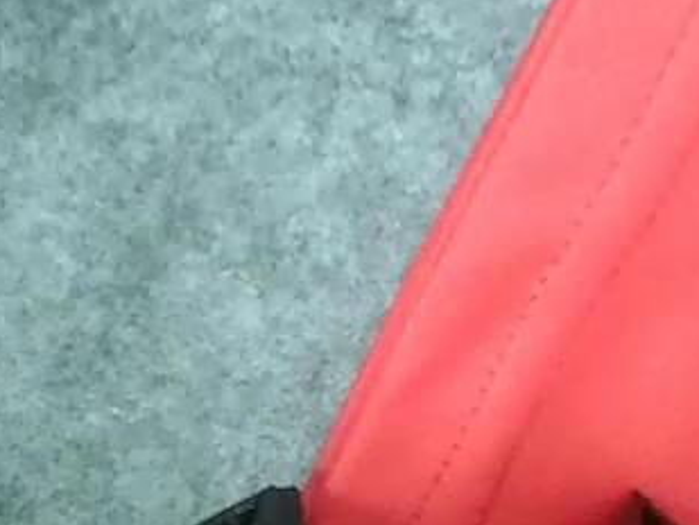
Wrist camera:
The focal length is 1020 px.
If I'm looking through this camera, how far away is point (37,35) in mm? Tell me briefly. Answer: Maybe 129 mm.
If I'm looking through this camera, how far away is point (403,496) in mm? Tell me briefly. Answer: Maybe 119 mm.
If I'm looking through this camera, how far away is point (274,428) in mm? Tell me briefly. Answer: Maybe 125 mm.
If I'm looking through this camera, how far away is point (365,356) in mm? Tell me briefly. Answer: Maybe 124 mm.
If I'm looking through this camera, how far away is point (605,480) in mm? Tell me briefly. Answer: Maybe 119 mm.
If I'm looking through this camera, how far away is point (256,315) in mm? Tell me briefly. Answer: Maybe 126 mm.
